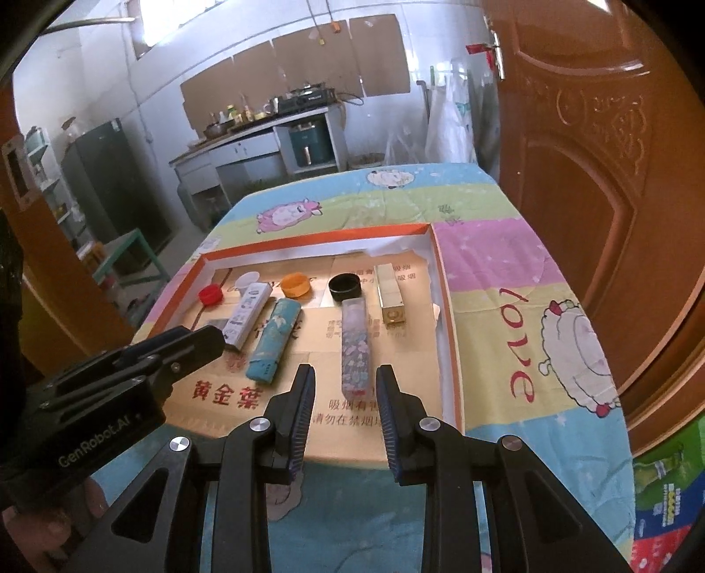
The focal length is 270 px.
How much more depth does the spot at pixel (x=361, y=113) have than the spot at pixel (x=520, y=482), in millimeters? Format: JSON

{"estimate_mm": 1530}

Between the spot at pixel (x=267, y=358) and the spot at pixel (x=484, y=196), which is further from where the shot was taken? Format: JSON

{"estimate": "spot at pixel (x=484, y=196)"}

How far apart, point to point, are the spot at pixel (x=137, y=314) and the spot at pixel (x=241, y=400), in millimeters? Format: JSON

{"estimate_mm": 1638}

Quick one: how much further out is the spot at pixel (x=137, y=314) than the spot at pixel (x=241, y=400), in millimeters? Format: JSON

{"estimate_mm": 1109}

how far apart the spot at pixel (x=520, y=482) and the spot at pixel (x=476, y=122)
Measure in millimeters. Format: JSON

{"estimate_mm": 1633}

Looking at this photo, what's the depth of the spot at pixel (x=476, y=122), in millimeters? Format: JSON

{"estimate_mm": 1131}

